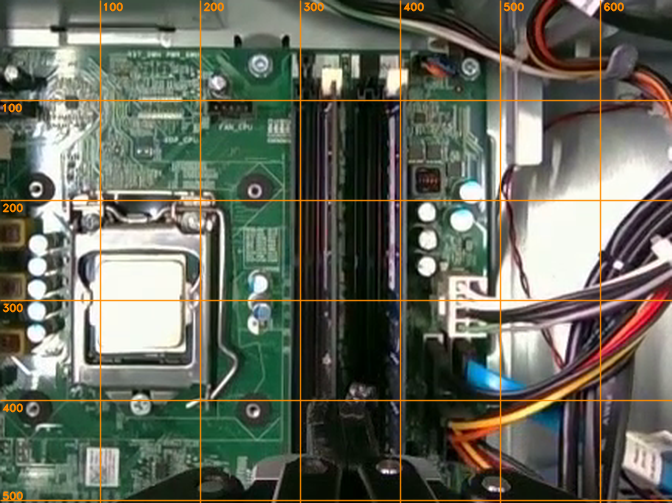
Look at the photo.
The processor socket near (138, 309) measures 3.2 cm across.
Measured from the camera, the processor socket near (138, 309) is 20.5 cm away.
